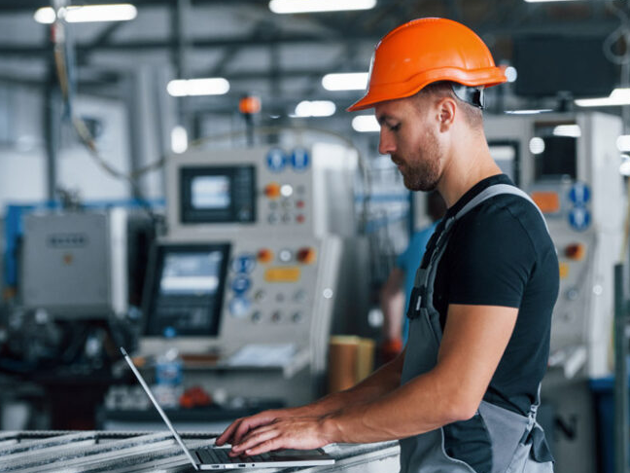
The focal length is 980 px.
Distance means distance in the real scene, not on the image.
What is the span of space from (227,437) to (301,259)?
2.77 meters

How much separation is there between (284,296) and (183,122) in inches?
64.0

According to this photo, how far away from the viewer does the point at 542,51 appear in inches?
181

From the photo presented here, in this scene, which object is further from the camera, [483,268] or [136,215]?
[136,215]

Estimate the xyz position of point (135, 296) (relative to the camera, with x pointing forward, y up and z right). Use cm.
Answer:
(527, -32, -97)

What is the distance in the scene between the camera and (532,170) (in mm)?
4410

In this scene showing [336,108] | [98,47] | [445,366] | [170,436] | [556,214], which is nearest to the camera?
[445,366]

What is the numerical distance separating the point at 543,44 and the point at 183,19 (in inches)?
73.8

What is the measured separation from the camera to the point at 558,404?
13.9 feet

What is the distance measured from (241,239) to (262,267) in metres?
0.18

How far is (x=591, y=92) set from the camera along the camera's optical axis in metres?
4.63

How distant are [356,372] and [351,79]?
341 inches

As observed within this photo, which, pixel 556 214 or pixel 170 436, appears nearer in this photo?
pixel 170 436

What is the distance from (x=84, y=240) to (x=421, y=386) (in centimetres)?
384

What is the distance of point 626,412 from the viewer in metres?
2.64

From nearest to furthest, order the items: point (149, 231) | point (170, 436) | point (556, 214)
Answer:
1. point (170, 436)
2. point (556, 214)
3. point (149, 231)

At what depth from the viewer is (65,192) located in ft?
18.3

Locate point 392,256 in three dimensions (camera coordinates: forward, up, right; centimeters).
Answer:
(608, -12, 48)

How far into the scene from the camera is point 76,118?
4.71 meters

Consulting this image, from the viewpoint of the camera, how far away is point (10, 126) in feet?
49.3

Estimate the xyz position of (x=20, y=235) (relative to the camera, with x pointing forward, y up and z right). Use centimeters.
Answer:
(577, 1, -173)

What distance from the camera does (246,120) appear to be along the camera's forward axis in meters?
5.00

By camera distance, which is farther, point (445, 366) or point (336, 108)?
point (336, 108)
